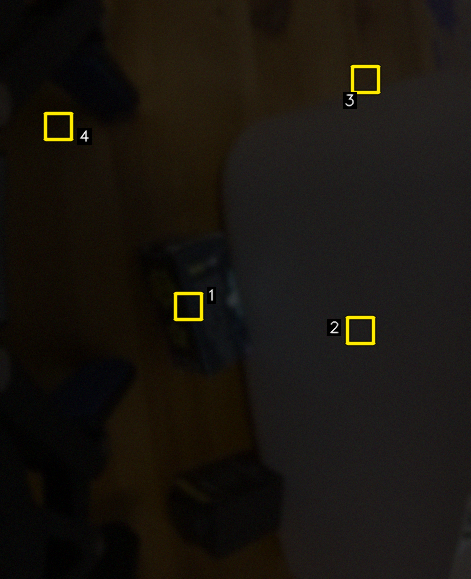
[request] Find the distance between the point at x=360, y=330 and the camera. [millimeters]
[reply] 134
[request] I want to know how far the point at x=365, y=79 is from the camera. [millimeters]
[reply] 254
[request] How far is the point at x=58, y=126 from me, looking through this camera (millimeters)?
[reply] 140
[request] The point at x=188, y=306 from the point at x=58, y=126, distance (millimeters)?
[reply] 78
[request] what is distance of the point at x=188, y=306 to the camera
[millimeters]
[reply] 158
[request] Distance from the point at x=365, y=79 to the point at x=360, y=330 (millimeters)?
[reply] 192
